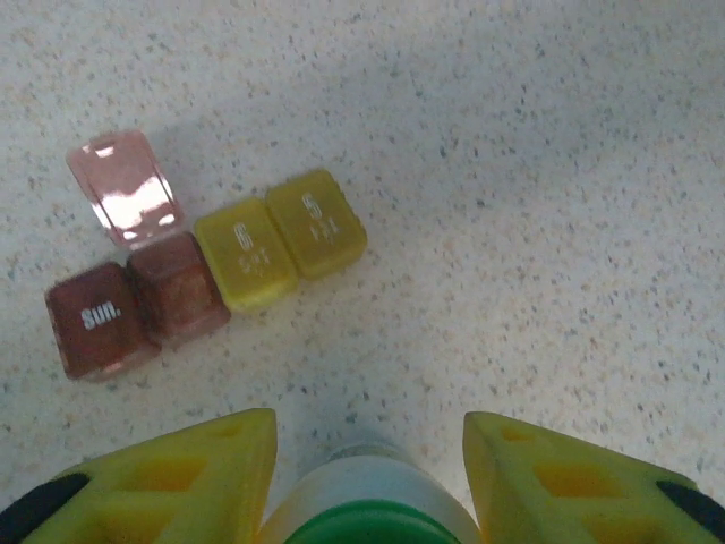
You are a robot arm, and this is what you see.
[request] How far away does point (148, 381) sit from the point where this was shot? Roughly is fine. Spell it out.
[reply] Seventeen centimetres
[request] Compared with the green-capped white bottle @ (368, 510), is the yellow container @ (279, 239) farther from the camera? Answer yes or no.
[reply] Yes
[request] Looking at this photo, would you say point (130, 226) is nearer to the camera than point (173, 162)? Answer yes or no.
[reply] Yes
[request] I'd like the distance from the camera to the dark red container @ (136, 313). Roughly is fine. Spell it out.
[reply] Sixteen centimetres
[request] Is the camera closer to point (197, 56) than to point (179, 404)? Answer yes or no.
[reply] No
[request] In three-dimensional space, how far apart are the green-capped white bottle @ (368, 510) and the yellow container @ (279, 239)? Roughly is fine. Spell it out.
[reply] Eleven centimetres
